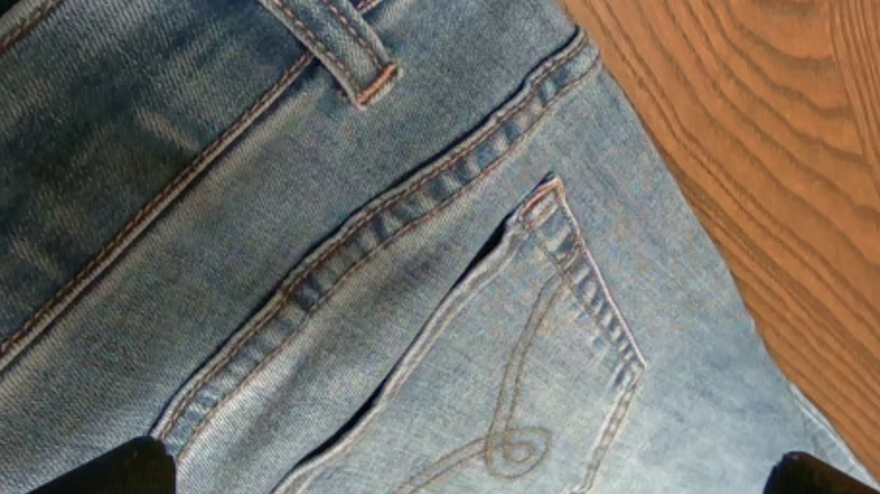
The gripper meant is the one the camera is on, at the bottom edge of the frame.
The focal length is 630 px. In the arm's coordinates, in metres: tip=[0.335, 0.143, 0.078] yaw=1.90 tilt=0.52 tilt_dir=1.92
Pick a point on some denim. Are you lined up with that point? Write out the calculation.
Denim: at (275, 224)
Going straight down, the gripper lands at: (305, 257)
Offset right in the image ≈ -0.006 m
Offset up in the image ≈ 0.010 m
Image right, in the arm's axes = (cos(yaw), sin(yaw)) = (cos(1.90), sin(1.90)) = (-0.323, 0.946)
Image up, in the arm's axes = (-sin(yaw), cos(yaw)) = (-0.946, -0.323)
Move = offset right · image right + offset up · image up = -0.006 · (-0.323, 0.946) + 0.010 · (-0.946, -0.323) = (-0.008, -0.009) m
Target = tip + move = (0.335, 0.143) + (-0.008, -0.009) = (0.327, 0.134) m
Length of the move = √((-0.008)² + (-0.009)²) = 0.012 m
Lined up (within 0.02 m)? 0.012 < 0.02, so yes
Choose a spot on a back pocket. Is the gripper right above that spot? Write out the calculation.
Back pocket: at (464, 462)
Going straight down, the gripper lands at: (305, 257)
Offset right in the image ≈ 0.044 m
Offset up in the image ≈ -0.087 m
Image right, in the arm's axes = (cos(yaw), sin(yaw)) = (cos(1.90), sin(1.90)) = (-0.323, 0.946)
Image up, in the arm's axes = (-sin(yaw), cos(yaw)) = (-0.946, -0.323)
Move = offset right · image right + offset up · image up = 0.044 · (-0.323, 0.946) + (-0.087) · (-0.946, -0.323) = (0.068, 0.070) m
Target = tip + move = (0.335, 0.143) + (0.068, 0.070) = (0.403, 0.213) m
Length of the move = √(0.068² + 0.070²) = 0.098 m
Lined up (within 0.02 m)? 0.098 ≥ 0.02, so no
